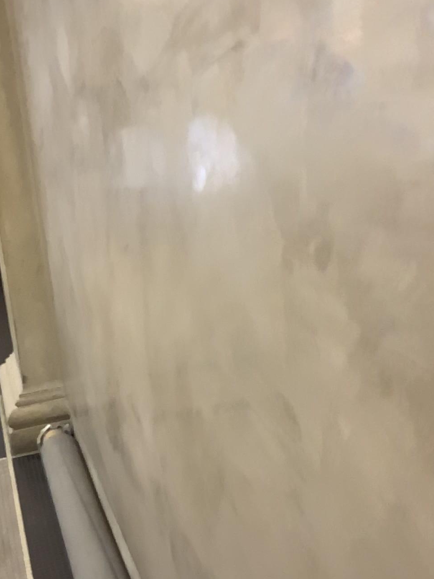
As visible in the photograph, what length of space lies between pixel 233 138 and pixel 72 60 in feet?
3.46

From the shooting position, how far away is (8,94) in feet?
10.2

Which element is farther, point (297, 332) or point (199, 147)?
point (199, 147)

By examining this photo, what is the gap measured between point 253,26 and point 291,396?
0.39 metres

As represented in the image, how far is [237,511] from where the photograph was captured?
1.03m

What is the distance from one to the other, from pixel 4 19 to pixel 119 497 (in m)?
2.03

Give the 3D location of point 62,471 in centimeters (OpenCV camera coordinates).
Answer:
(-60, 70, 270)

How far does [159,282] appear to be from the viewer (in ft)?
4.15

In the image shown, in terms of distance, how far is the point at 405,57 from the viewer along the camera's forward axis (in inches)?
19.5

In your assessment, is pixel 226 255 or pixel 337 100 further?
pixel 226 255

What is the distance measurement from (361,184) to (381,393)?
0.17m

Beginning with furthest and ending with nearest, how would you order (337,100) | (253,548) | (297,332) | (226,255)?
(253,548), (226,255), (297,332), (337,100)

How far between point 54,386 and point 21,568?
3.09 ft

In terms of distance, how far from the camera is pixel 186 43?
36.7 inches

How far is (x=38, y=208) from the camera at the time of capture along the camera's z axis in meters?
2.76

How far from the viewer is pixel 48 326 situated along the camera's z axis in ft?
9.96

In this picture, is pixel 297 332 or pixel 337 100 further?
pixel 297 332

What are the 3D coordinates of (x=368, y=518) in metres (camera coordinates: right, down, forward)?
(0.14, 0.21, 0.65)

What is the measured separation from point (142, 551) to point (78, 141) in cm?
108

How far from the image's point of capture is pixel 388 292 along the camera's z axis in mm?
564

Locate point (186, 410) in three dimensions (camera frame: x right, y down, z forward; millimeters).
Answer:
(-53, 209, 1217)

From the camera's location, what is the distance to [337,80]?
1.93ft

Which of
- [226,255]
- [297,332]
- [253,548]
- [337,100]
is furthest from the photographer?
[253,548]
